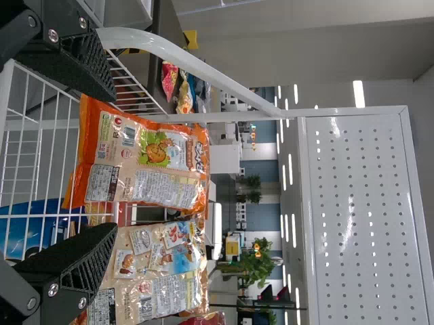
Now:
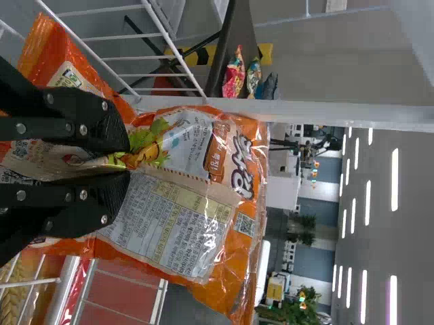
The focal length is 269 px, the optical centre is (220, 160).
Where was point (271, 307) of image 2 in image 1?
[231, 262]
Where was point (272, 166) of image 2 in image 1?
[214, 136]
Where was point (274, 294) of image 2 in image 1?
[233, 250]
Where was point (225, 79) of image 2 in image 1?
[162, 74]
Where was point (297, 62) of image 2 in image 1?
[220, 45]
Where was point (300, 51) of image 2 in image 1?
[221, 36]
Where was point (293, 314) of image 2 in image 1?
[251, 264]
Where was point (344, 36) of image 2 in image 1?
[255, 21]
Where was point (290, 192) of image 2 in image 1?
[233, 157]
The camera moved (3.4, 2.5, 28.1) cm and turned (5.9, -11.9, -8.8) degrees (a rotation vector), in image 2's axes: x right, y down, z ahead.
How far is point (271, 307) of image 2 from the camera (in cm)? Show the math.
Same point in image 1: (231, 262)
Lens distortion: small
Corrected for the turn = (231, 262) rotated by (-5.9, 11.9, 8.8) degrees = (271, 303)
Parallax in y = 303 - 307 = -4 px, too small to triangulate
Estimated depth ≈ 712.9 cm
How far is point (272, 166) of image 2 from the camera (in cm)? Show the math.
Same point in image 1: (214, 136)
Lens distortion: small
Corrected for the turn = (214, 136) rotated by (-5.9, 11.9, 8.8) degrees = (272, 167)
Parallax in y = 167 - 166 = 1 px, too small to triangulate
Estimated depth ≈ 642.9 cm
